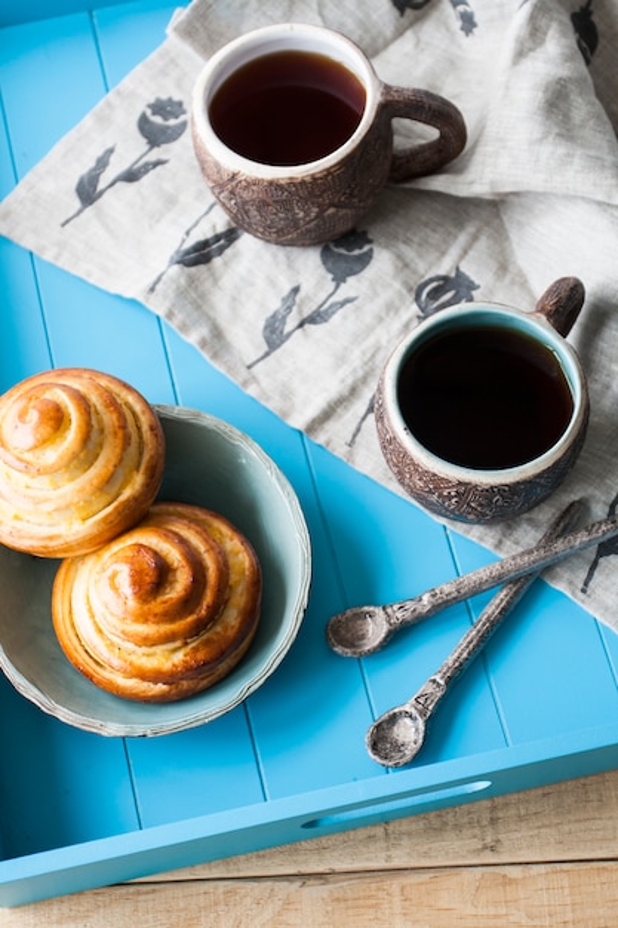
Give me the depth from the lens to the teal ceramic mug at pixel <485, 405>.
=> About 857 millimetres
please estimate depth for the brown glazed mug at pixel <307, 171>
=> About 864 millimetres
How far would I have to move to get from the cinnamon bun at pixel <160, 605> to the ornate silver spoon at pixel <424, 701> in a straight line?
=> About 135 millimetres
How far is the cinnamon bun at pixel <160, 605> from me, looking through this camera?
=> About 813 millimetres
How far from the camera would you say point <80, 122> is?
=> About 961 millimetres
